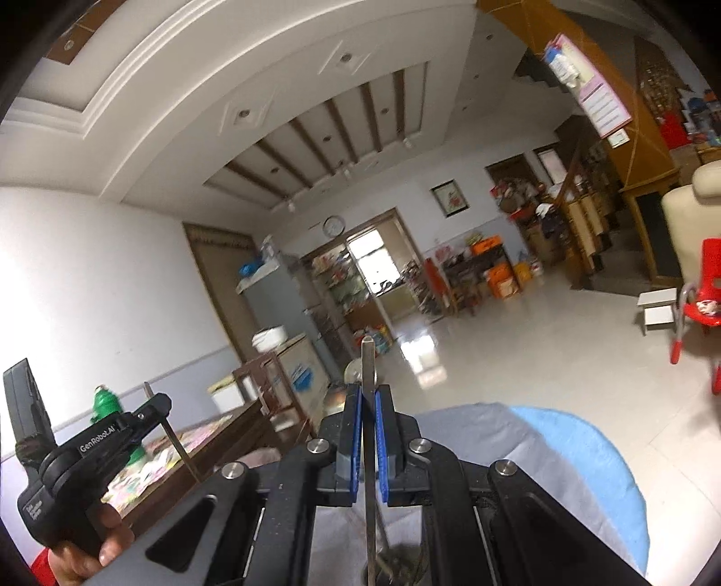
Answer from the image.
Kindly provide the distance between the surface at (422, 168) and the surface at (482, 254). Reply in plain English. Just about 6.1ft.
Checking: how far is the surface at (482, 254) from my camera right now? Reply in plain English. About 11.9ft.
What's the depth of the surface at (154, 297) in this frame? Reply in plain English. Depth: 5.7ft.
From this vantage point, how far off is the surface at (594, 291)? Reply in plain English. Estimated at 6.8ft.
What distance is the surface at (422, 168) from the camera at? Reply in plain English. Estimated at 13.7ft.
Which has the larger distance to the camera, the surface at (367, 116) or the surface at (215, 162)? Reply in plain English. My answer is the surface at (367, 116).
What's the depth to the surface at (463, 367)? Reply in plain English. 7.6ft, roughly.
